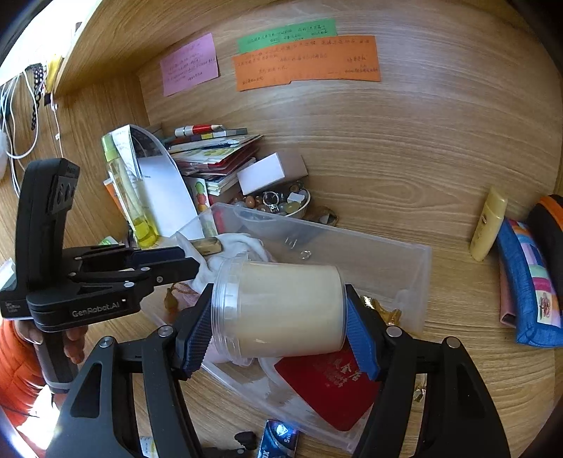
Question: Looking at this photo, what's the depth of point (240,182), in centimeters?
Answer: 29.5 centimeters

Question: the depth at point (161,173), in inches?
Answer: 10.9 inches

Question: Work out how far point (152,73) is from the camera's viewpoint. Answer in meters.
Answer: 0.306 meters

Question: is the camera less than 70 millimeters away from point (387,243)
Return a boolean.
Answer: False

